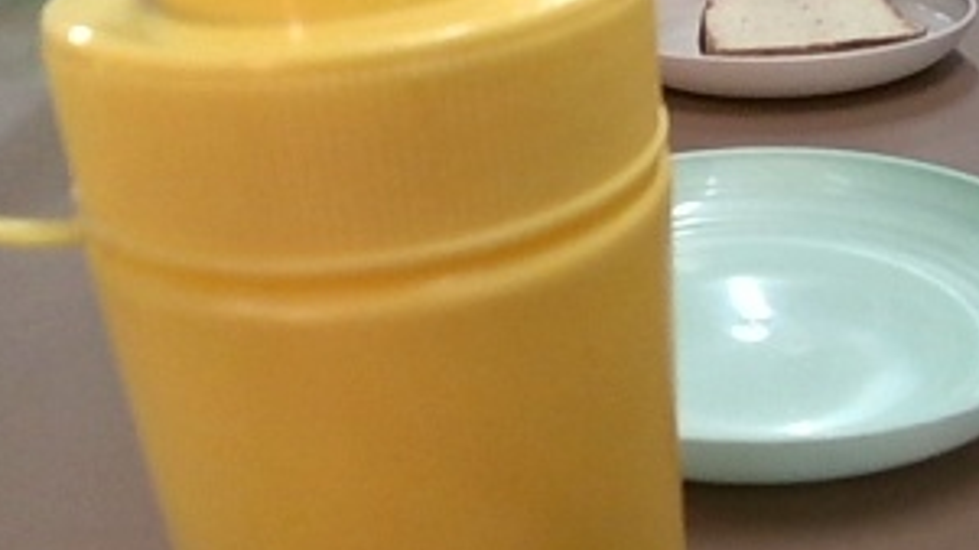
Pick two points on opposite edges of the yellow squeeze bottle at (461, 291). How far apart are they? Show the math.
Real size ≈ 5.5 cm
Edges: (111, 325), (668, 272)
Apparent size = √((668 - 111)² + (325 - 272)²) = 560 px
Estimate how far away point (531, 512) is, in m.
0.12
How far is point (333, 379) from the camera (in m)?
0.11
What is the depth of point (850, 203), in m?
0.45
